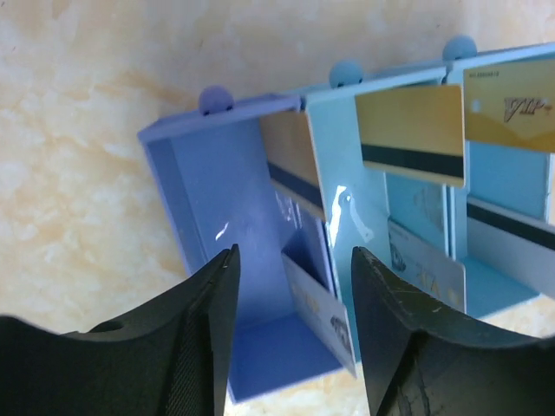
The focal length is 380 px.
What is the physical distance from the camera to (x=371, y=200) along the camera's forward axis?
0.276 metres

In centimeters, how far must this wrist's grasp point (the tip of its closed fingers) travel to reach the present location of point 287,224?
11.9

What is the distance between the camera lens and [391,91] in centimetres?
21.7

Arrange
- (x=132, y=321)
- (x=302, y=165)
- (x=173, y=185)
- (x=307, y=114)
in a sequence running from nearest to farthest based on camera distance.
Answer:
(x=132, y=321), (x=307, y=114), (x=302, y=165), (x=173, y=185)

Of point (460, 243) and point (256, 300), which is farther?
point (460, 243)

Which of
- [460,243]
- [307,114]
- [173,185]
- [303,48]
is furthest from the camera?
[460,243]

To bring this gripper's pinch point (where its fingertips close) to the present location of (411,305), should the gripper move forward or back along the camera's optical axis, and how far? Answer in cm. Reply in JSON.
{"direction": "back", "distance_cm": 6.3}

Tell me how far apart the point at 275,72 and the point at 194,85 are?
0.168 ft

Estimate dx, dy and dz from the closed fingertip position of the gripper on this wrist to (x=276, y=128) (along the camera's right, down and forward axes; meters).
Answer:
(-0.008, -0.064, 0.062)

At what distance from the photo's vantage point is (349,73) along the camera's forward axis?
0.675 ft

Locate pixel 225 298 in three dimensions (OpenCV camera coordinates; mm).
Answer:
(-15, 27, 113)

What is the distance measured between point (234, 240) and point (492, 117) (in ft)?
0.641

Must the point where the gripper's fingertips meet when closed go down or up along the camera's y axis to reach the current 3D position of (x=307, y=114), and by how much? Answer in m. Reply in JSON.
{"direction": "up", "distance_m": 0.061}

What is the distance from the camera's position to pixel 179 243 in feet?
0.608

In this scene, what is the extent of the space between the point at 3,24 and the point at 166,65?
0.277 feet

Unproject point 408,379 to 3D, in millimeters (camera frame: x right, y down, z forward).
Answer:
(25, 33, 70)

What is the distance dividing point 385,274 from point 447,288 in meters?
0.142

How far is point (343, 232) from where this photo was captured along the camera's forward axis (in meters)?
0.281

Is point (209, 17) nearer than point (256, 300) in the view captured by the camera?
Yes

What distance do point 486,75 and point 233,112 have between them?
0.590 feet

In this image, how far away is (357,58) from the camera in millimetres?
247

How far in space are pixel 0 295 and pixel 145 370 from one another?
25.2 cm

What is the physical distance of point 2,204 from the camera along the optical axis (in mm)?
232

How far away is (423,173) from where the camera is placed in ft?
0.702

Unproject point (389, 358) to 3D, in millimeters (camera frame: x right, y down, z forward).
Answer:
(26, 34, 84)

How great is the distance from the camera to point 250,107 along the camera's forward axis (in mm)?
168

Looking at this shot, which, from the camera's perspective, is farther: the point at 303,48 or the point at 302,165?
the point at 303,48
